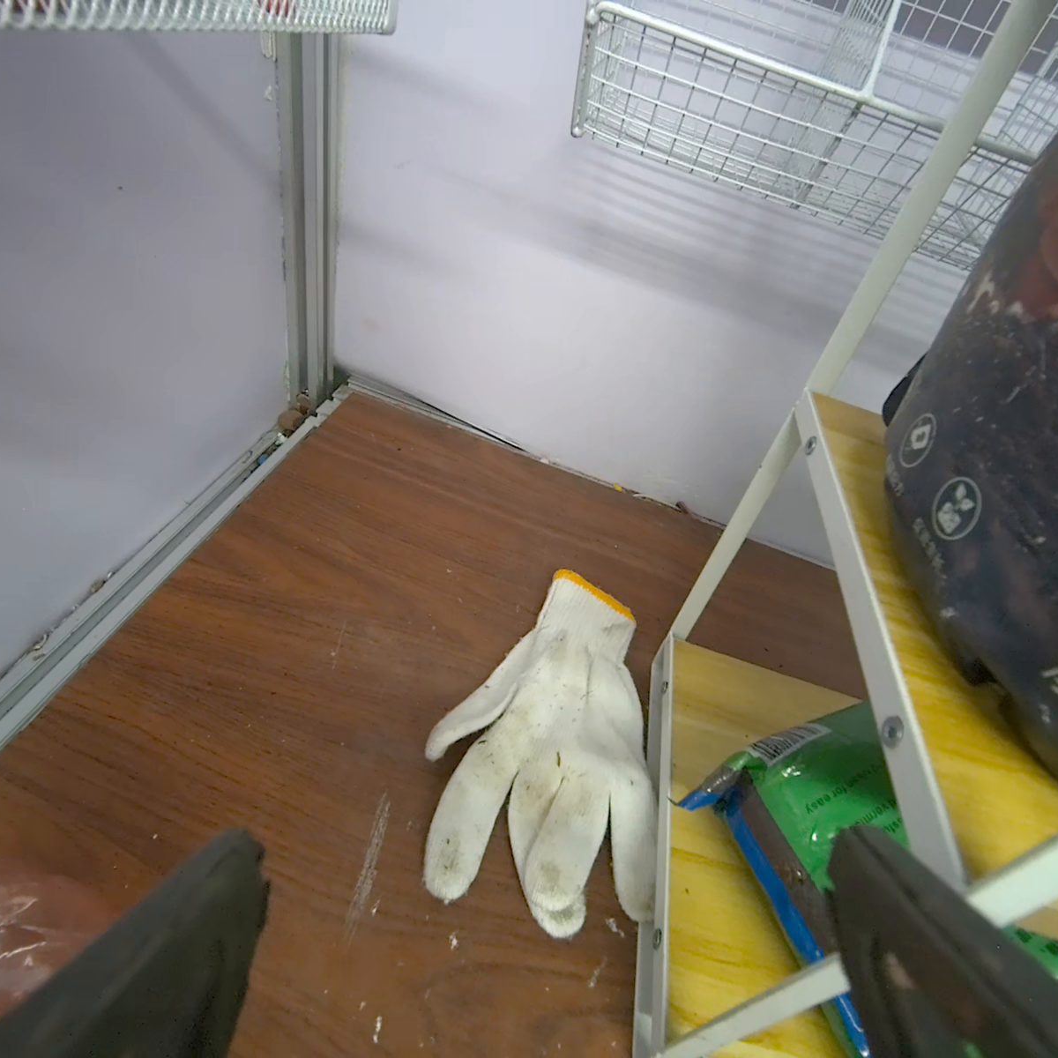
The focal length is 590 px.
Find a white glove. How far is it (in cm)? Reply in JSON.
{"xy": [562, 747], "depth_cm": 32.6}
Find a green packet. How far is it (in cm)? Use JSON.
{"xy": [803, 787], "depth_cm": 25.5}
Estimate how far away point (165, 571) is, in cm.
37.5
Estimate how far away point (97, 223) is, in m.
0.31
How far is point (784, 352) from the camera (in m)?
0.48
